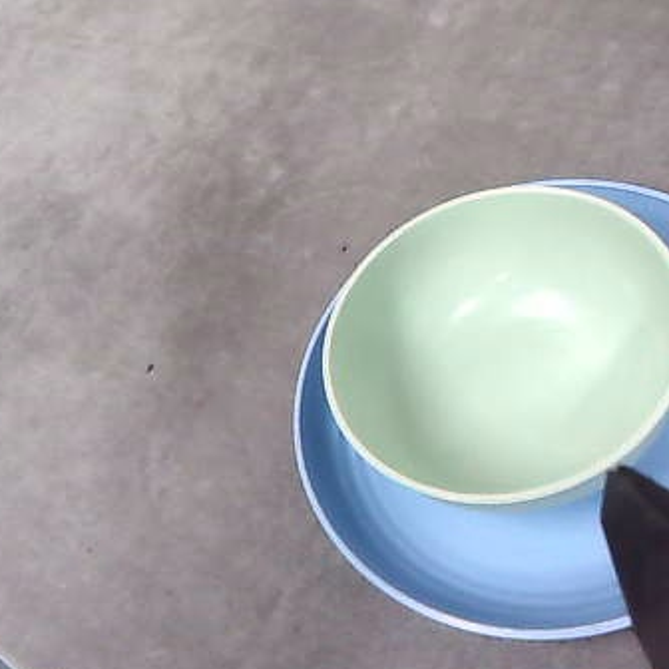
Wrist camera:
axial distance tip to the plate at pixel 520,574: 168 mm
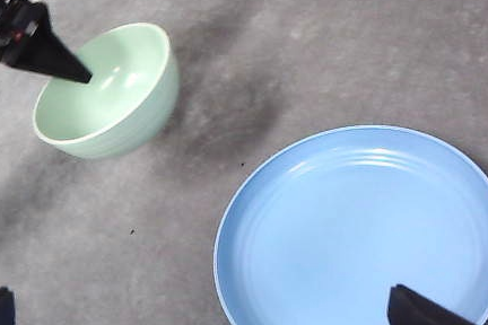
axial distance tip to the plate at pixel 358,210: 248 mm
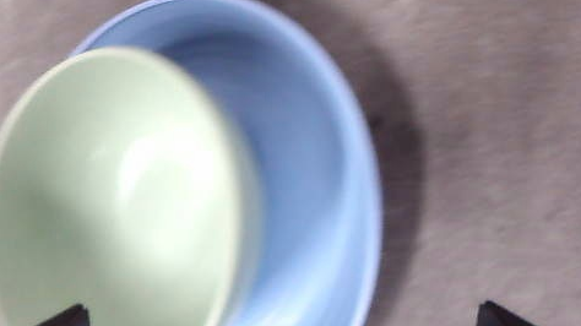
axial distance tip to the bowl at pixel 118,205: 155 mm
